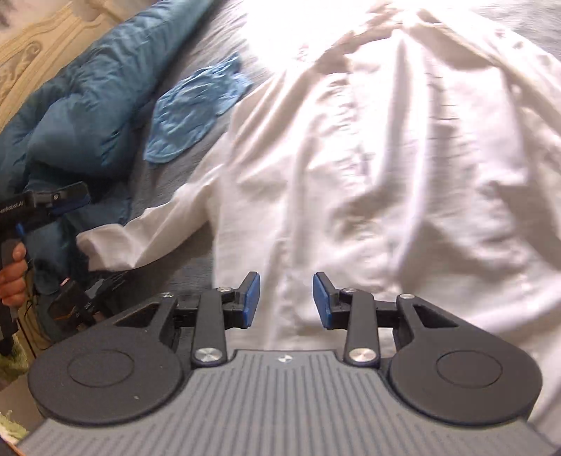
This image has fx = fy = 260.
In three-dimensional space, how far apart are the spot at pixel 114,171 and the spot at pixel 103,45?
(1) 0.213 m (2) 0.059 m (3) 0.404 m (4) 0.112 m
Answer: 3
how about the spot at pixel 114,171, is it farther than 1.1 m from the camera
(1) No (2) Yes
Answer: 1
Is the spot at pixel 200,239 farther from the camera than the spot at pixel 103,45, or is it the other way around?
(1) the spot at pixel 103,45 (2) the spot at pixel 200,239
Answer: 1
